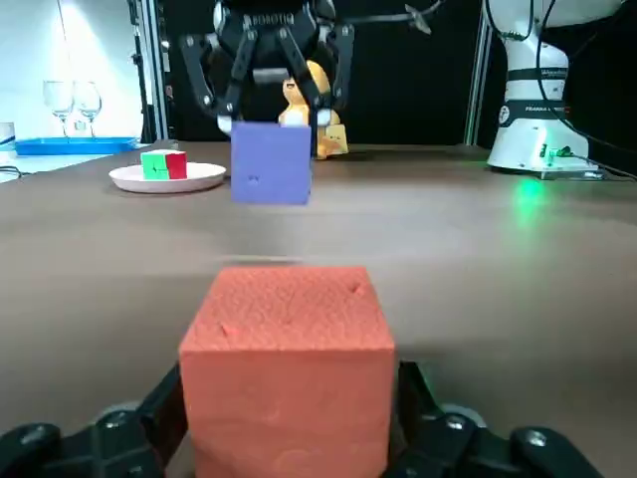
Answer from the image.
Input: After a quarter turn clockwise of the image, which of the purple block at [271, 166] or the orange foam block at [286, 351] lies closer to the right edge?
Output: the purple block
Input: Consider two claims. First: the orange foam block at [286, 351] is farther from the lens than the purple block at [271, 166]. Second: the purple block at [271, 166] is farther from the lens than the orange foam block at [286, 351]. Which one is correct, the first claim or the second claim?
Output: the second claim
